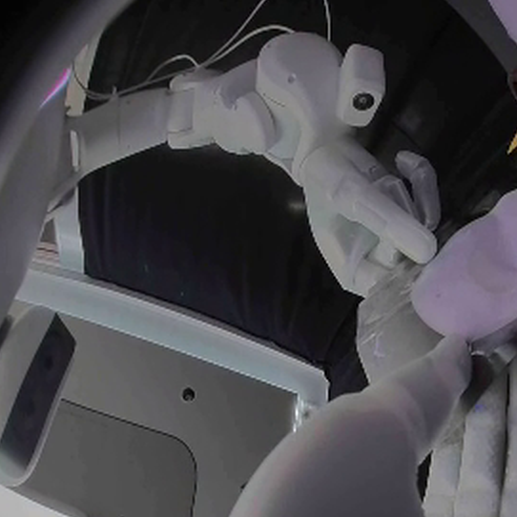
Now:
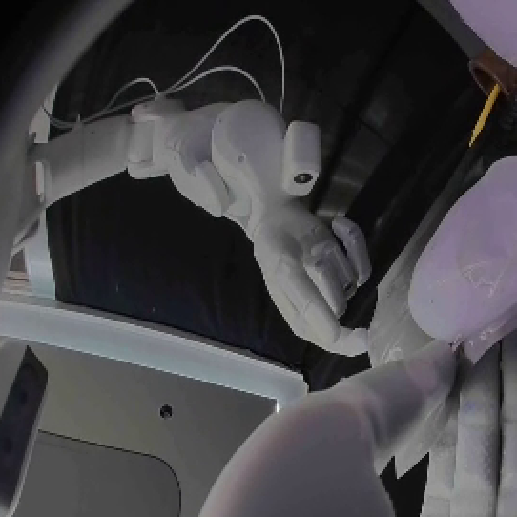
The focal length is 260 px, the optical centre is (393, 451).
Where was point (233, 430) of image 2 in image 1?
[254, 419]
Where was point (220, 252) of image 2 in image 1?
[249, 239]
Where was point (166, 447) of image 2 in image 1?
[186, 430]
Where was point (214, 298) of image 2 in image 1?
[241, 286]
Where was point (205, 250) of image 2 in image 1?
[233, 237]
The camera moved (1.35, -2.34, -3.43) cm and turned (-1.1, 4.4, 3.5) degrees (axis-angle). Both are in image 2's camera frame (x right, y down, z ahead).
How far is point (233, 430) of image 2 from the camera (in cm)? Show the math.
Same point in image 1: (254, 419)
Lens distortion: too large to triangulate
Depth ~ 128.3 cm
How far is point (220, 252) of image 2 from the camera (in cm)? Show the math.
Same point in image 1: (249, 239)
Lens distortion: too large to triangulate
Depth ~ 86.8 cm
